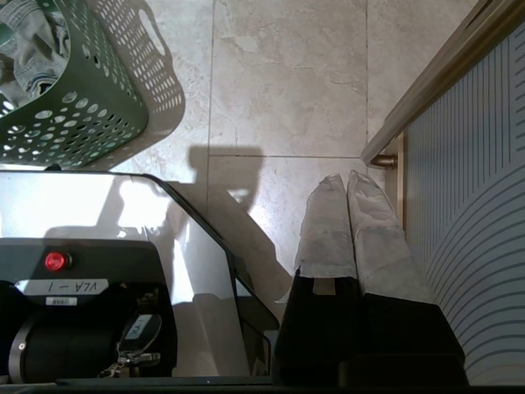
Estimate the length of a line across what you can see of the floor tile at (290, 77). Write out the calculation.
Actual span ≈ 32.1 cm
Edge pixels: (213, 76), (365, 78)
Span in the image = sqrt((365 - 213)^2 + (78 - 76)^2) = 152 px
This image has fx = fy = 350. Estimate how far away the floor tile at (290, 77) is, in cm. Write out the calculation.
Depth = focal length * actual span / span in the image = 350 * 32.1 / 152 = 73.9 cm
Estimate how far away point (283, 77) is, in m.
0.740
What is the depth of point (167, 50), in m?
0.736
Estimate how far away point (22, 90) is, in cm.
66.2
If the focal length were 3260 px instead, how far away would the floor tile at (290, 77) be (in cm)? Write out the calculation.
Depth = focal length * actual span / span in the image = 3260 * 32.1 / 152 = 688.5 cm
